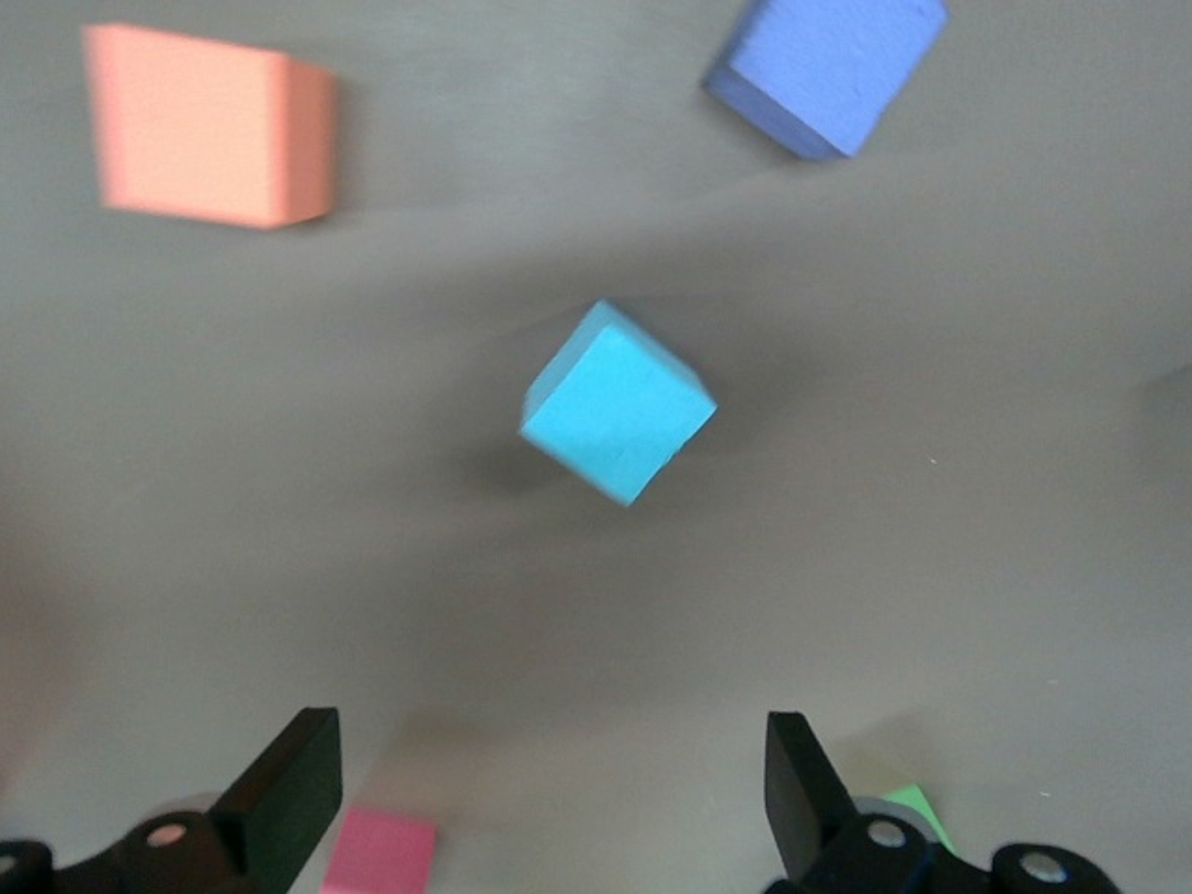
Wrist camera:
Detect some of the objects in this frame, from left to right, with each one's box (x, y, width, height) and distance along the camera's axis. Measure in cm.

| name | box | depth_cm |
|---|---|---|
| orange block | [84, 24, 251, 205] | 25.6 |
| pink block | [320, 806, 116, 88] | 44.1 |
| light blue cube | [520, 302, 195, 203] | 30.7 |
| light blue cube | [704, 0, 244, 160] | 26.4 |
| green block | [883, 784, 72, 69] | 47.4 |

